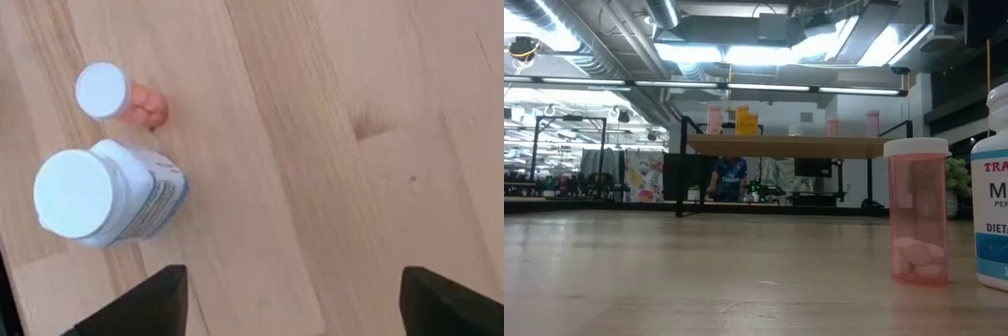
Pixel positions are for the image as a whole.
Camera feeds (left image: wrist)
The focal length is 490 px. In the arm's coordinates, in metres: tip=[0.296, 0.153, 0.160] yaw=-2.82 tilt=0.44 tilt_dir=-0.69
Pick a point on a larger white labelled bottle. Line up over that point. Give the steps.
Larger white labelled bottle: pixel (106, 194)
Spot straight below the gripper: (348, 241)
Error right in the image ≈ -0.097 m
Error up in the image ≈ 0.024 m
Image right, in the arm's axes = (cos(yaw), sin(yaw)) = (cos(-2.82), sin(-2.82)) = (-0.949, -0.316)
Image up, in the arm's axes = (-sin(yaw), cos(yaw)) = (0.316, -0.949)
Move = error right × image right + error up × image up = -0.097 × (-0.949, -0.316) + 0.024 × (0.316, -0.949) = (0.100, 0.008) m
Target = tip + move = (0.296, 0.153) + (0.100, 0.008) = (0.396, 0.161) m
Distance to move = √(0.100² + 0.008²) = 0.100 m
Lined up before the move (within 0.02 m)? 0.100 ≥ 0.02, so no
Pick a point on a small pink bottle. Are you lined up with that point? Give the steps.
Small pink bottle: pixel (121, 96)
Spot straight below the gripper: (348, 241)
Error right in the image ≈ -0.102 m
Error up in the image ≈ 0.072 m
Image right, in the arm's axes = (cos(yaw), sin(yaw)) = (cos(-2.82), sin(-2.82)) = (-0.949, -0.316)
Image up, in the arm's axes = (-sin(yaw), cos(yaw)) = (0.316, -0.949)
Move = error right × image right + error up × image up = -0.102 × (-0.949, -0.316) + 0.072 × (0.316, -0.949) = (0.120, -0.036) m
Target = tip + move = (0.296, 0.153) + (0.120, -0.036) = (0.416, 0.117) m
Distance to move = √(0.120² + (-0.036)²) = 0.125 m
Lined up (within 0.02 m)? 0.125 ≥ 0.02, so no
